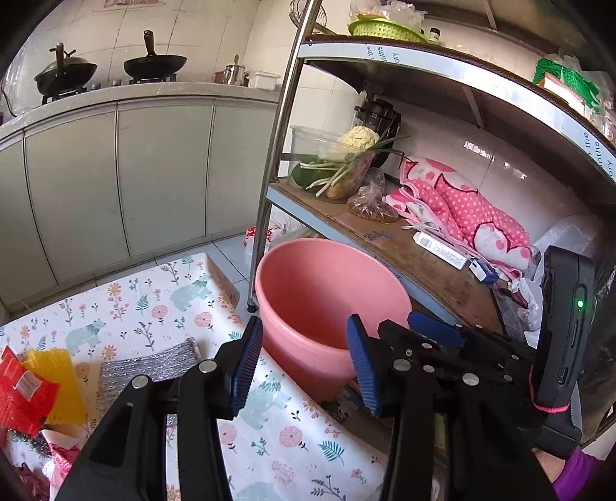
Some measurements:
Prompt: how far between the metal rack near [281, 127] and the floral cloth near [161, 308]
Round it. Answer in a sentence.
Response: The 3D distance between the metal rack near [281, 127] and the floral cloth near [161, 308] comes to 19 in.

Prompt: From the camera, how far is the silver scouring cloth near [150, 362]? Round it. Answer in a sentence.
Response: The silver scouring cloth near [150, 362] is at a depth of 8 in.

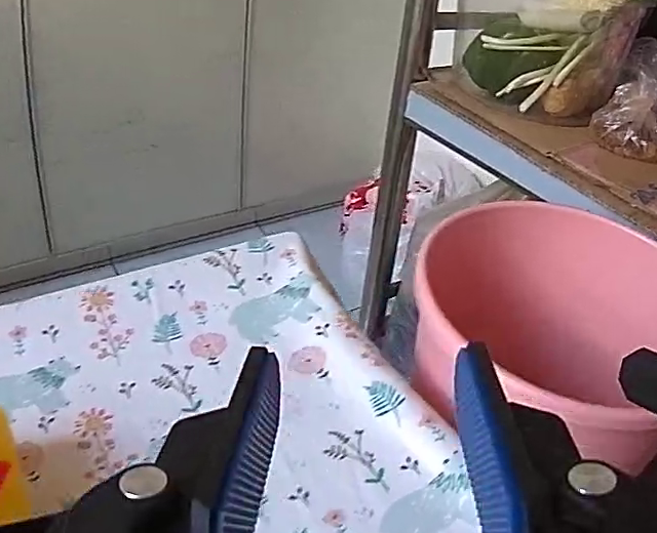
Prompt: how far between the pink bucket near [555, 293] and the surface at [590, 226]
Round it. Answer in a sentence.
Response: The 3D distance between the pink bucket near [555, 293] and the surface at [590, 226] comes to 3 in.

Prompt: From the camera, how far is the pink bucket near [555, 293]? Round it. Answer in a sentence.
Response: The pink bucket near [555, 293] is at a depth of 20 in.

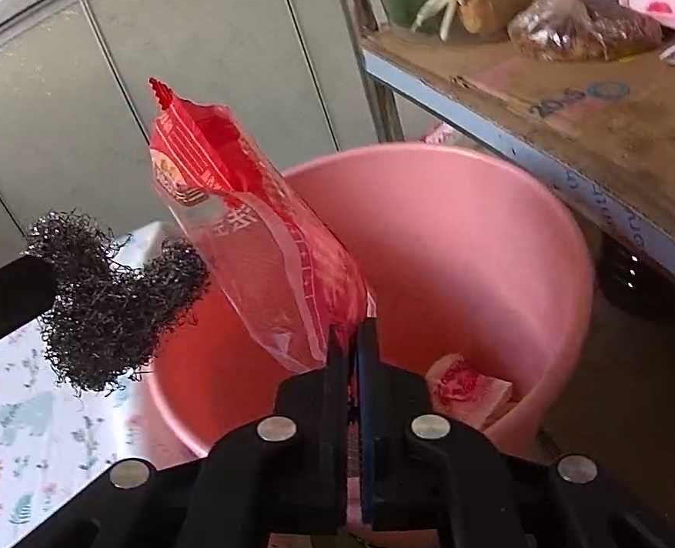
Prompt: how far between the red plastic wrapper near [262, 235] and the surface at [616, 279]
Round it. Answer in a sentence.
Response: The 3D distance between the red plastic wrapper near [262, 235] and the surface at [616, 279] comes to 23 in.

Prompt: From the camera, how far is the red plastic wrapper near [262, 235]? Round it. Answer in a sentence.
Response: The red plastic wrapper near [262, 235] is at a depth of 5 in.

